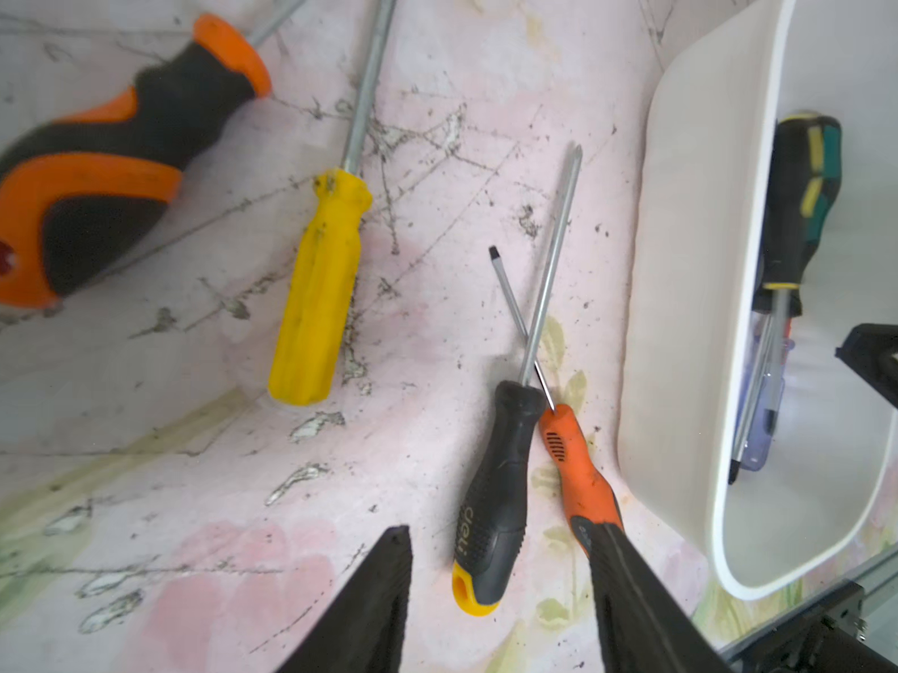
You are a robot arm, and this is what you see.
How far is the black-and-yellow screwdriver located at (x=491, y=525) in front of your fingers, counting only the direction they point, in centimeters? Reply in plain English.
Looking down the gripper's axis, the fingertips are behind the black-and-yellow screwdriver located at (x=491, y=525) by 3.7 centimeters.

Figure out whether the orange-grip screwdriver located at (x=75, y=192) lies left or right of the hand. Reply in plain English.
Measured against the claw, the orange-grip screwdriver located at (x=75, y=192) lies left.

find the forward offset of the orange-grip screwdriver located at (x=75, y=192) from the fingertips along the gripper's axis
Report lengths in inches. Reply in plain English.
Depth-wise, along the approach, the orange-grip screwdriver located at (x=75, y=192) lies in front of the fingers by 0.9 inches.

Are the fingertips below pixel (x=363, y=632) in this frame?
Nope.

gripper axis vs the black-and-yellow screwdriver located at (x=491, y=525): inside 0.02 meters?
Nope.

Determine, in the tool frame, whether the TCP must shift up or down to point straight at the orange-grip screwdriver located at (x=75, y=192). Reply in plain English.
In the gripper frame, the vertical direction toward the orange-grip screwdriver located at (x=75, y=192) is up.

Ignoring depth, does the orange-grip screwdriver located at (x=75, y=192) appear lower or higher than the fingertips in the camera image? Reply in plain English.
The orange-grip screwdriver located at (x=75, y=192) is higher in the camera image.

